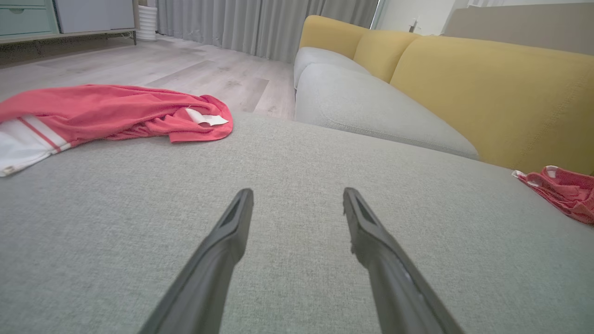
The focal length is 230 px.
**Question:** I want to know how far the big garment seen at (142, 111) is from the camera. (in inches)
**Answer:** 10.8 in, roughly.

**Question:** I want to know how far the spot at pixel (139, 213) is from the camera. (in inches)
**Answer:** 7.5 in, roughly.

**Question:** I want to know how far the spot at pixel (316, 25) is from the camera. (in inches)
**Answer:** 98.5 in, roughly.

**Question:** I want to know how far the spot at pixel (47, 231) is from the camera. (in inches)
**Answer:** 6.4 in, roughly.

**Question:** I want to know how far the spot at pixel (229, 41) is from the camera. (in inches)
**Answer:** 131.0 in, roughly.

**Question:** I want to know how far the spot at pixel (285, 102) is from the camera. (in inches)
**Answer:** 70.7 in, roughly.

